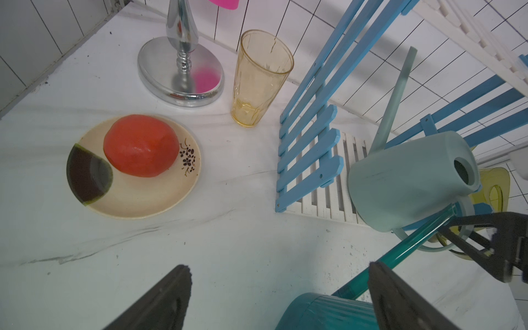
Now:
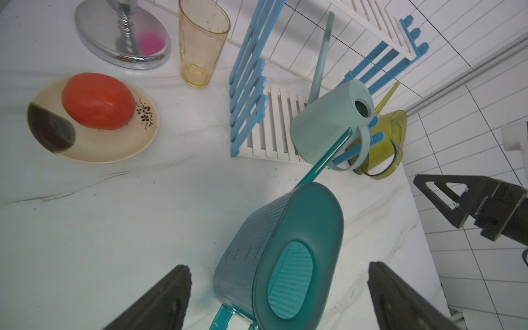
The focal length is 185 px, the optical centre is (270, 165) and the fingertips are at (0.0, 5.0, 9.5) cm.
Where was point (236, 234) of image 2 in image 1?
[275, 329]
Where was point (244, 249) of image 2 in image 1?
out of view
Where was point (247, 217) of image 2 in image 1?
[291, 302]
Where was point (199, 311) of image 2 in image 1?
out of view
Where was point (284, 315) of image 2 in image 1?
out of view
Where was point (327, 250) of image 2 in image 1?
out of view
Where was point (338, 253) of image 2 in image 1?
out of view
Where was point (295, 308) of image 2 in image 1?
out of view
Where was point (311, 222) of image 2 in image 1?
out of view
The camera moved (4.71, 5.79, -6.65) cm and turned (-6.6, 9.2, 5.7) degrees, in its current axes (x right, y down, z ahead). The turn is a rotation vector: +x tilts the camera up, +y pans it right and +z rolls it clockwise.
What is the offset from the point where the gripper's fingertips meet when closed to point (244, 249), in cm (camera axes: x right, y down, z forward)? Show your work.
Match in image 1: out of view, so can't triangulate
Depth by eye ≈ 23.6 cm
Right of the camera ≈ -3.4 cm
Down from the camera ≈ 10.0 cm
From the fingertips = (right, down, depth) - fingertips = (-3.4, 10.0, 23.6) - (0.0, 5.0, 9.5) = (-3.4, 5.0, 14.1) cm
Between the fingers? no
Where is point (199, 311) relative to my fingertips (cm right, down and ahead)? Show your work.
Match in image 1: out of view, so can't triangulate
Depth by eye ≈ 28.1 cm
Right of the camera ≈ -11.0 cm
Down from the camera ≈ 20.8 cm
From the fingertips = (right, down, depth) - fingertips = (-11.0, 20.8, 28.1) - (0.0, 5.0, 9.5) = (-11.0, 15.8, 18.6) cm
Between the fingers? no
